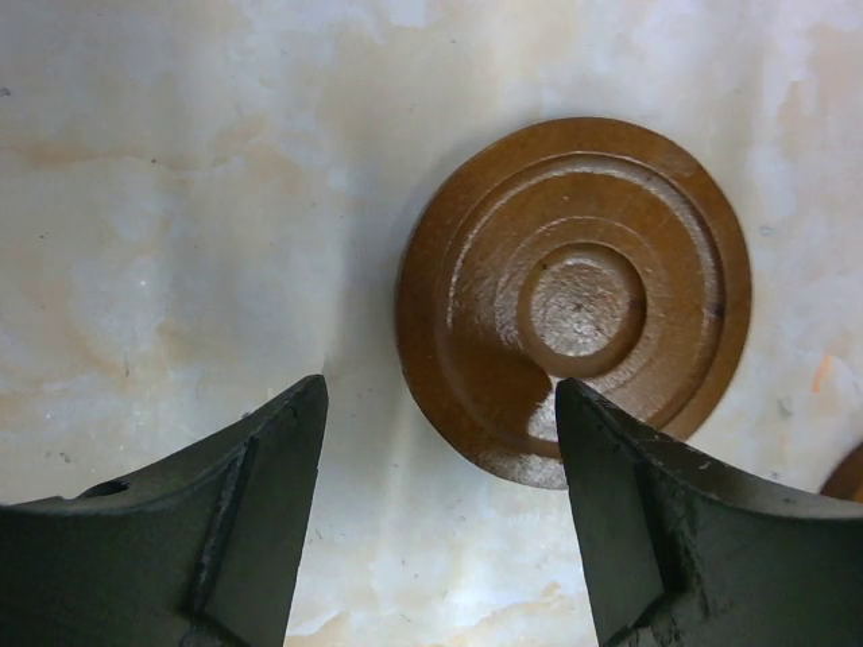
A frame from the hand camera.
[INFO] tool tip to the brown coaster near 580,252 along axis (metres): 0.034
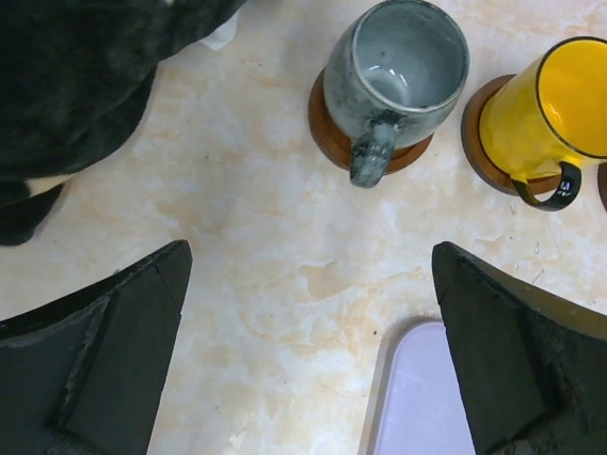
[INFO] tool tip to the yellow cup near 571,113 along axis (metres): 0.189
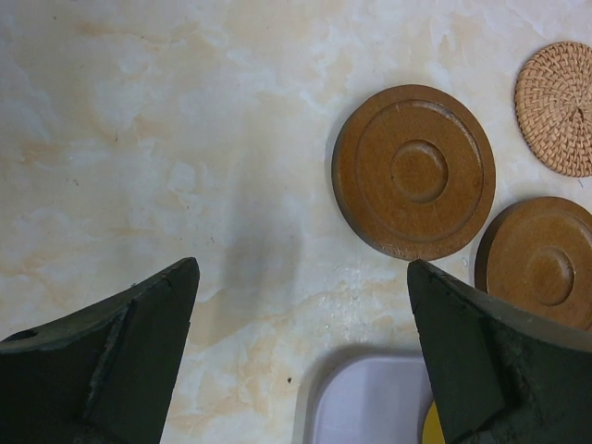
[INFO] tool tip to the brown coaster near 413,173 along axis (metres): 0.089
